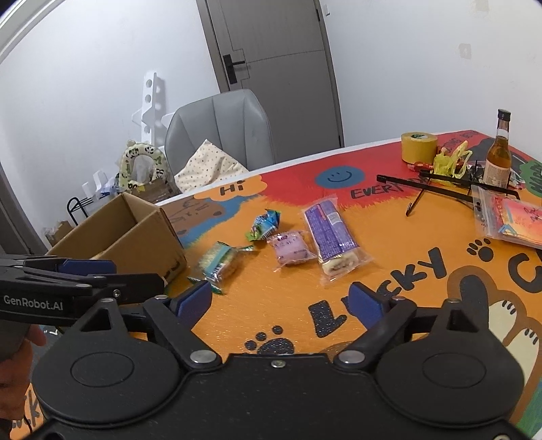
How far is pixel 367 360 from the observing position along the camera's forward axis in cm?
5.5

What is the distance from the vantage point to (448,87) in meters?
0.664

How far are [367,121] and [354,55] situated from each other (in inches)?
17.50

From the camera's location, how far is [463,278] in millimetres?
225

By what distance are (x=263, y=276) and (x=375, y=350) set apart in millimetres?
250

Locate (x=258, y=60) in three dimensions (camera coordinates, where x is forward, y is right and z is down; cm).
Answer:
(158.4, -14.1, -120.0)

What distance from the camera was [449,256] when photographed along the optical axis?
255 mm

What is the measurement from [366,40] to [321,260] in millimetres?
1377

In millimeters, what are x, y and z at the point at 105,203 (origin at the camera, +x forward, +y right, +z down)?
(1923, -1581, -188)

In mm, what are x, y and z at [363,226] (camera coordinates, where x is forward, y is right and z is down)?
(338, 119, 3)

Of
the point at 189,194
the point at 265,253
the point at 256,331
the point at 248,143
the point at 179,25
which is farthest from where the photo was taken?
the point at 179,25

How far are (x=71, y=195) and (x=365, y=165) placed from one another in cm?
253.1

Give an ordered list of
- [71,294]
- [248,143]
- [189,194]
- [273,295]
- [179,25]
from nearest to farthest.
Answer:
[71,294] < [273,295] < [189,194] < [248,143] < [179,25]

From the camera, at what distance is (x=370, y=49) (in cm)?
107.3

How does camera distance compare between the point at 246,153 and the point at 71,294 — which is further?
the point at 246,153

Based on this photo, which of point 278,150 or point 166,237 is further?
point 278,150

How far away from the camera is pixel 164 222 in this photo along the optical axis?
294mm

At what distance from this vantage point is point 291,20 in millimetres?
1426

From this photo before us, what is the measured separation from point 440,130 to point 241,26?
152.1 centimetres

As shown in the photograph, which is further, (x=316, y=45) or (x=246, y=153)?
(x=316, y=45)

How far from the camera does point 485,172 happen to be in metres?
0.332

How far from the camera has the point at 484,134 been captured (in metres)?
0.541

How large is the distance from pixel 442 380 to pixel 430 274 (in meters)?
0.244
